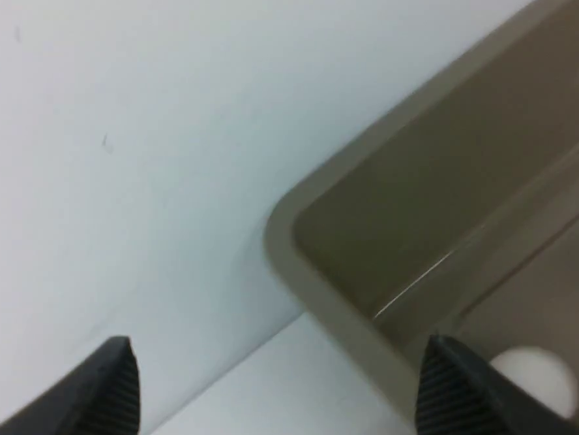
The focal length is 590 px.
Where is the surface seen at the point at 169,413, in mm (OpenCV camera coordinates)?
(-70, 114, 339)

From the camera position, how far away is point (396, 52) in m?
0.291

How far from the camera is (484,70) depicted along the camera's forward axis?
0.305 meters

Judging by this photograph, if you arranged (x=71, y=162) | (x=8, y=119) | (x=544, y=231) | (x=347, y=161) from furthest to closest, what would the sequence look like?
(x=544, y=231)
(x=347, y=161)
(x=71, y=162)
(x=8, y=119)

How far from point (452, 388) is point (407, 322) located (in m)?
0.240

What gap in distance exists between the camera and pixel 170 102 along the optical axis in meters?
0.234

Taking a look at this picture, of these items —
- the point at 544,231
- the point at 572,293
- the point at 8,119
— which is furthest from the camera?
the point at 544,231

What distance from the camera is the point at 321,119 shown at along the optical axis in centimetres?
28.7

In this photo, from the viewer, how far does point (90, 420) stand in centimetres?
8.8

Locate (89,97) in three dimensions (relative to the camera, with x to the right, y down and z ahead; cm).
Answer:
(-7.3, -4.4, 21.3)

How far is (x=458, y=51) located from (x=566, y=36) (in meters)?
0.060

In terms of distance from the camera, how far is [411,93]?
314 mm

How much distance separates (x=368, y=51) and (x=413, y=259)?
123 millimetres

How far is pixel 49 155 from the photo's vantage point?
0.215 metres

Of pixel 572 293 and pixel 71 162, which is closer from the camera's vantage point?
pixel 71 162

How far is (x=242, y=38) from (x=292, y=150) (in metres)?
0.066

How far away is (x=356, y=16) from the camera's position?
10.41 inches

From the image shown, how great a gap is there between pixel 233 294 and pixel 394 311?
0.312ft

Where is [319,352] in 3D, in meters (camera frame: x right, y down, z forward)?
(0.018, 0.079, 0.344)

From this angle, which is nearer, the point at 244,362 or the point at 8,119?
the point at 8,119

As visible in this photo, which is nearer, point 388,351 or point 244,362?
point 388,351

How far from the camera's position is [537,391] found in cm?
26.2

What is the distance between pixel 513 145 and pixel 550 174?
4.7 cm
